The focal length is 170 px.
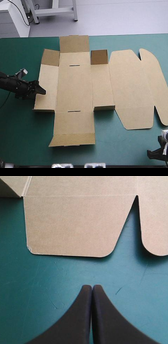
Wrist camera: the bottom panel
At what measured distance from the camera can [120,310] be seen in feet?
0.690

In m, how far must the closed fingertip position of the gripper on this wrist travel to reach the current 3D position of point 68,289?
0.104

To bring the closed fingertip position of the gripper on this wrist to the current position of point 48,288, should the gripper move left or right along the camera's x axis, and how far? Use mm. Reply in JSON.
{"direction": "left", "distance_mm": 51}

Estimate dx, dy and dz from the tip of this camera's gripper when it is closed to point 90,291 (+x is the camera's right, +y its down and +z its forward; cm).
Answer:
(-0.1, -0.7, -1.7)

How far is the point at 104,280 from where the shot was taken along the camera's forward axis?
0.736ft

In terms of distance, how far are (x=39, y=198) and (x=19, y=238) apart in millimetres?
75

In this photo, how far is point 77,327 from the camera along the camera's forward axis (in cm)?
7.2

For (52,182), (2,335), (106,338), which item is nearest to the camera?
(106,338)

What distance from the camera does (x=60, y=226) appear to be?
0.258 m

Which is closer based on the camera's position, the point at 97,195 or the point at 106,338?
the point at 106,338

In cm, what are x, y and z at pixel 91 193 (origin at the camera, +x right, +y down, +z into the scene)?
(1.2, -10.9, 27.6)

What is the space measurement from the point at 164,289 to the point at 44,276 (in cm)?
15.5

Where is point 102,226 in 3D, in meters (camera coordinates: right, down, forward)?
(0.026, -0.050, 0.251)

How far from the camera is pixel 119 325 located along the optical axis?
0.074 m

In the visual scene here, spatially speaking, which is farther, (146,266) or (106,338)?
(146,266)

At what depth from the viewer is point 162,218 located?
244mm

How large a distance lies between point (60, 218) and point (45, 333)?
0.711ft

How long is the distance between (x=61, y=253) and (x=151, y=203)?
0.154 m

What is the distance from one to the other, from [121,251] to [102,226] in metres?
0.047

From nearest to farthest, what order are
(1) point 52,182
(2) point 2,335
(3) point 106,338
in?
(3) point 106,338 < (2) point 2,335 < (1) point 52,182

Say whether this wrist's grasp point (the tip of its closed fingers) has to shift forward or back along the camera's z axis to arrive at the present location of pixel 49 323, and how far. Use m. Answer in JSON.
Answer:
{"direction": "forward", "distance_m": 0.088}

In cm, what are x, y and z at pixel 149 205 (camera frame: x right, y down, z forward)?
(9.7, -8.2, 25.2)

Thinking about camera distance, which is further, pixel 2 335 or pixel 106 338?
pixel 2 335

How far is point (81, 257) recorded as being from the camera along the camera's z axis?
239mm

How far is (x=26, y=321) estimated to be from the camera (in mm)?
214

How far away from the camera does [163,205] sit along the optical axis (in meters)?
0.252

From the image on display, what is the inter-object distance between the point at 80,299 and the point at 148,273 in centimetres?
15.3
